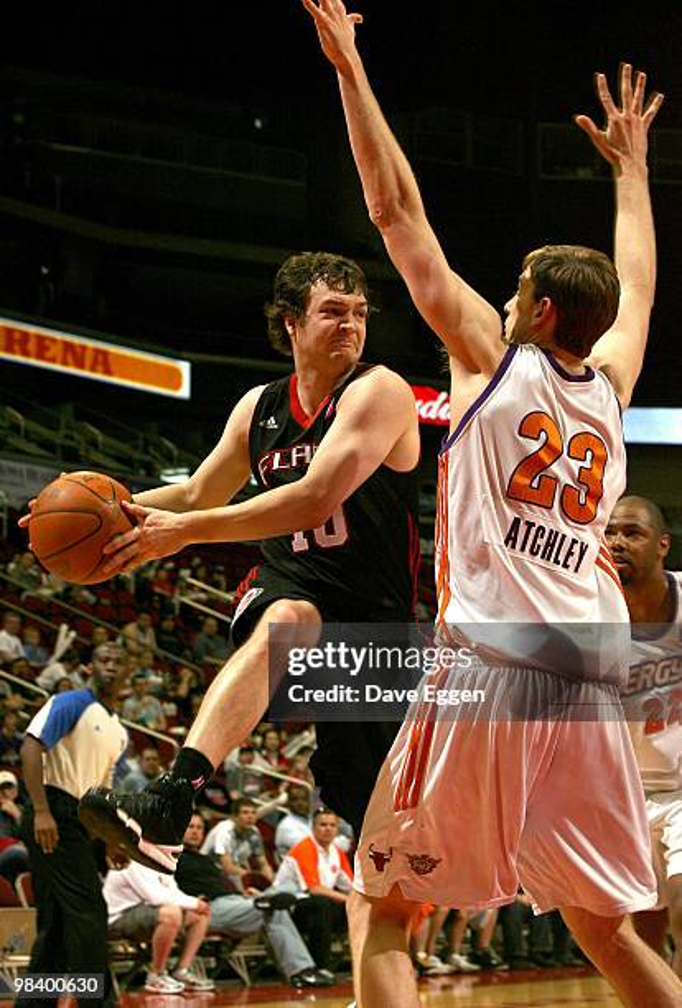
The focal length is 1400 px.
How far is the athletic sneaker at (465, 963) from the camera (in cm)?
1173.4
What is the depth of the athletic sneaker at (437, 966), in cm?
1128.1
